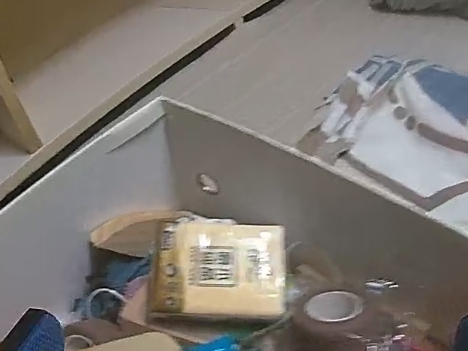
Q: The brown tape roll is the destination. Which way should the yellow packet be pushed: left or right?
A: right
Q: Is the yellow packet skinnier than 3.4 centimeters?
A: no
